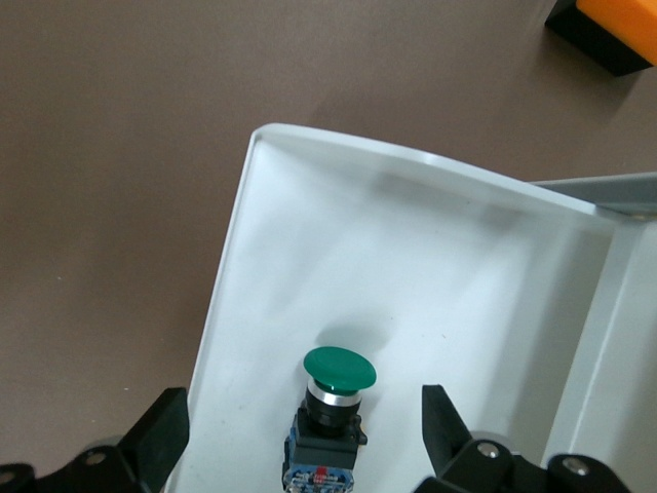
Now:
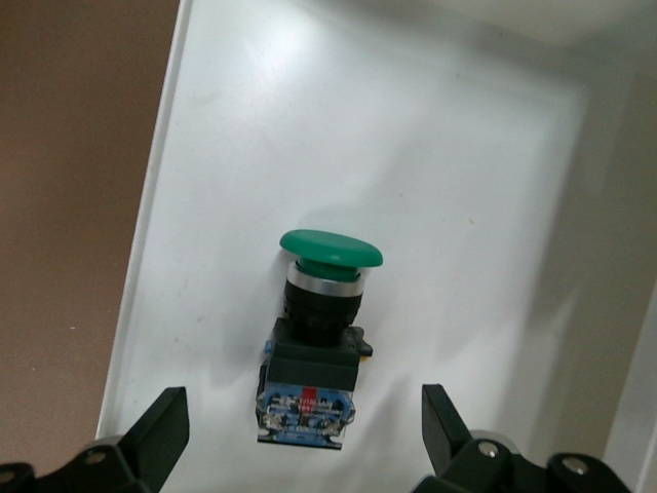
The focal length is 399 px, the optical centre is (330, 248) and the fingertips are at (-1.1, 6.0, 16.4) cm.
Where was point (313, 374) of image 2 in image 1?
[324, 457]
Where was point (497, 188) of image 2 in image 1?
[464, 311]
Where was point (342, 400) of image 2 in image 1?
[345, 475]
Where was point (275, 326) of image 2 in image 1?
[297, 414]
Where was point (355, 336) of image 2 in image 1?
[355, 424]
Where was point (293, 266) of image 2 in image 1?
[311, 380]
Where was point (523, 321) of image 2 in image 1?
[482, 407]
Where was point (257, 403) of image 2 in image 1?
[283, 475]
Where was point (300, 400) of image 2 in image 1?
[315, 475]
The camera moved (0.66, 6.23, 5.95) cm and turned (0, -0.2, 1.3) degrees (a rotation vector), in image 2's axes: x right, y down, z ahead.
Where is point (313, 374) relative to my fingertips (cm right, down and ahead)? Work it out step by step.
Match in image 1: (324, 457)
Lens distortion: small
With the camera's turn undone = (324, 457) rotated by (0, 0.2, -1.3) degrees = (330, 457)
Shift in y = 457 - 374 = 83 px
Pixels from centre = 457 - 248 = 209 px
Depth = (focal length * move down - pixels from centre * move ahead) / shift = (399 * 6.23 - 209 * 5.95) / 83 = (2485.77 - 1243.55) / 83 = 1242.22 / 83 = 15.0 cm
Right of the camera = (x - centre x) * depth / focal length = (313 - 330) * 15.0 / 399 = -0.6 cm
Down from the camera = (y - centre y) * depth / focal length = (374 - 248) * 15.0 / 399 = 4.7 cm
Offset = (right, down, depth) - fingertips = (-0.6, 4.7, 15.0) - (-1.1, 6.0, 16.4) = (0.5, -1.3, -1.4) cm
Would the fingertips close on that exact spot? maybe
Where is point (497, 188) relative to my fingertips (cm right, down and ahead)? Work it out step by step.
Match in image 1: (464, 311)
Lens distortion: small
With the camera's turn undone = (464, 311) rotated by (0, 0.2, -1.3) degrees = (467, 308)
Shift in y = 308 - 188 = 120 px
Pixels from centre = 308 - 248 = 60 px
Depth = (focal length * move down - pixels from centre * move ahead) / shift = (399 * 6.23 - 60 * 5.95) / 120 = (2485.77 - 357) / 120 = 2128.77 / 120 = 17.7 cm
Right of the camera = (x - centre x) * depth / focal length = (497 - 330) * 17.7 / 399 = 7.4 cm
Down from the camera = (y - centre y) * depth / focal length = (188 - 248) * 17.7 / 399 = -2.7 cm
Offset = (right, down, depth) - fingertips = (7.4, -2.7, 17.7) - (-1.1, 6.0, 16.4) = (8.5, -8.7, 1.3) cm
Would the fingertips close on that exact spot? no
